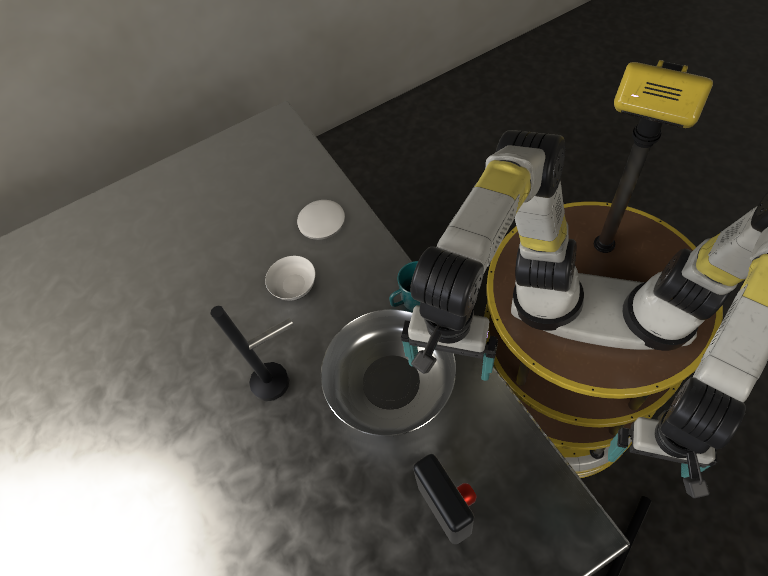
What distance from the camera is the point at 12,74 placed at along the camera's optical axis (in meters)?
2.143

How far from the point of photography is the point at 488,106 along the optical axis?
122.95 inches

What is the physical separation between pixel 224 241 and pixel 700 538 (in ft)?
6.125

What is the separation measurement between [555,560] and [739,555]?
115.7 centimetres

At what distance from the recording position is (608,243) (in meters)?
1.496

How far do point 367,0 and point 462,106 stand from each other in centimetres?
77.2

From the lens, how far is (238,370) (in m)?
1.476

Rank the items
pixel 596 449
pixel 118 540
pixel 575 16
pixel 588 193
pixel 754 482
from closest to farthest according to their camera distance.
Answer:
pixel 118 540 < pixel 596 449 < pixel 754 482 < pixel 588 193 < pixel 575 16

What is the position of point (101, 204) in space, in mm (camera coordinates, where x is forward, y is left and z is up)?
(1839, 917, 271)

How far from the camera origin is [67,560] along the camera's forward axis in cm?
127.8

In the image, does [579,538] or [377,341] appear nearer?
[579,538]

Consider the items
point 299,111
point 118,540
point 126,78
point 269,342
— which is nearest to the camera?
point 118,540

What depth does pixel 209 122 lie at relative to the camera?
273.4 cm

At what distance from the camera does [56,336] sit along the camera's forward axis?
1593mm

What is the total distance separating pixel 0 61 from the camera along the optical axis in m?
2.091

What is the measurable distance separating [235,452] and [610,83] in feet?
9.240

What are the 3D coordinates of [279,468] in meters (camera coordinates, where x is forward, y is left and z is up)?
(1.332, 0.246, -0.425)

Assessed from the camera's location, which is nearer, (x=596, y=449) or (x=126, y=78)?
(x=596, y=449)

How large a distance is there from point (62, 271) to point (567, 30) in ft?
9.989

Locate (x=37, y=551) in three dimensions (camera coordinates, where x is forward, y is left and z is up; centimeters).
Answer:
(129.5, 79.2, -60.3)

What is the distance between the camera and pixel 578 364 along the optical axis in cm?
136.6

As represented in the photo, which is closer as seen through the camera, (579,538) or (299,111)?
(579,538)

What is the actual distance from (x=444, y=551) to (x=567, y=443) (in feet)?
2.214
